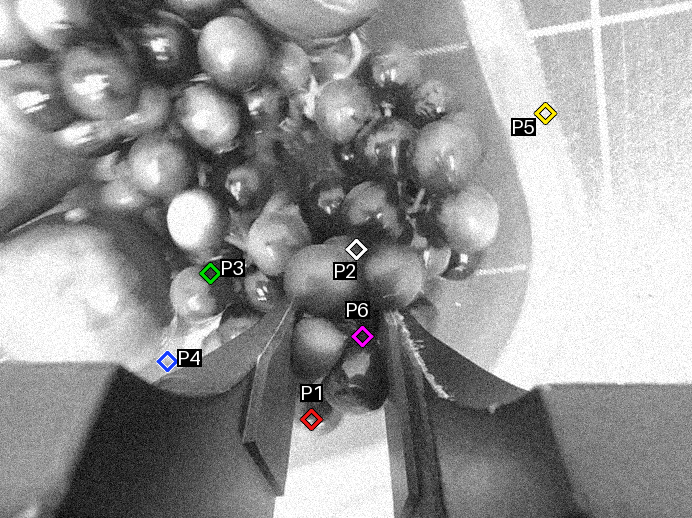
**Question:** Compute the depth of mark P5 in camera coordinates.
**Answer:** 19.6 cm, roughly.

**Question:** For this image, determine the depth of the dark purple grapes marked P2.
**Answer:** 13.3 cm from the camera.

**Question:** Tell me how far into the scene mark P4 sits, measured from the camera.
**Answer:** That's 22.5 cm.

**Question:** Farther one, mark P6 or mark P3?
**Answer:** Mark P3 is further.

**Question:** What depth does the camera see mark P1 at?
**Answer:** Close to 13.6 cm.

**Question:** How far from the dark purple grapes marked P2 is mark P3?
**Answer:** Straight line: 5.4 cm.

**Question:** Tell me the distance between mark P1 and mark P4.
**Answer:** About 12.4 cm, straight-line.

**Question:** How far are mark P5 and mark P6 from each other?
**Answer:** Roughly 14.3 cm.

